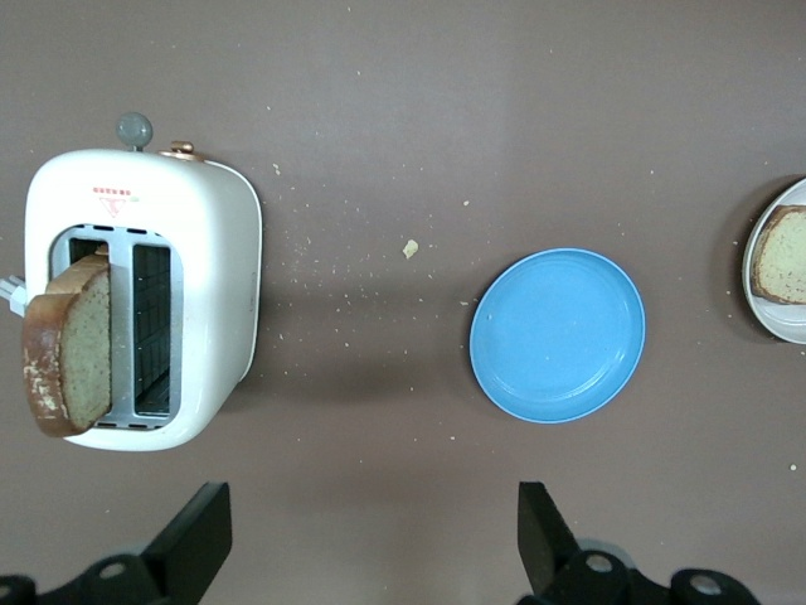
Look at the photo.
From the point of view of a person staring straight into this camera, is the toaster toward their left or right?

right

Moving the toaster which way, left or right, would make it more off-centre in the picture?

left

